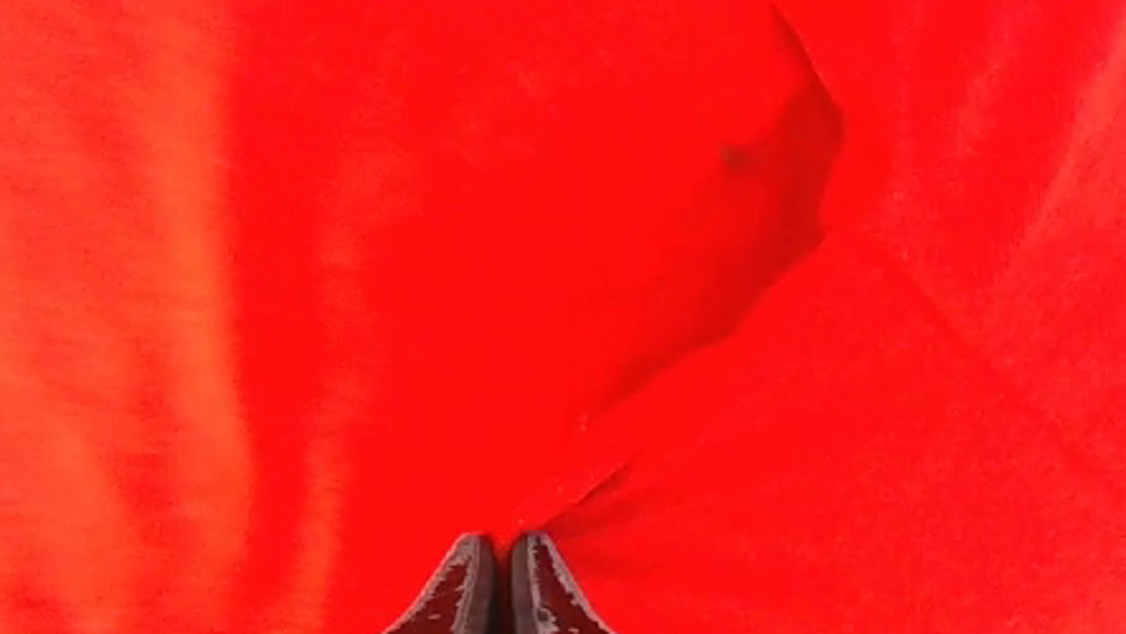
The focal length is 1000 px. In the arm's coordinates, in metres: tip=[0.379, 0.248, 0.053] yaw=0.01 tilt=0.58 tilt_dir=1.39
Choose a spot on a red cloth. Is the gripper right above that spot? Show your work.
Red cloth: pixel (528, 308)
Spot straight below the gripper: (480, 469)
Gap right in the image ≈ 0.008 m
Gap up in the image ≈ 0.030 m
Image right, in the arm's axes = (cos(yaw), sin(yaw)) = (cos(0.01), sin(0.01)) = (1.000, 0.010)
Image up, in the arm's axes = (-sin(yaw), cos(yaw)) = (-0.010, 1.000)
Move = gap right × image right + gap up × image up = 0.008 × (1.000, 0.010) + 0.030 × (-0.010, 1.000) = (0.008, 0.030) m
New position = tip + move = (0.379, 0.248) + (0.008, 0.030) = (0.387, 0.278) m
Length of the move = √(0.008² + 0.030²) = 0.031 m
Lined up (within 0.02 m)? 0.031 ≥ 0.02, so no
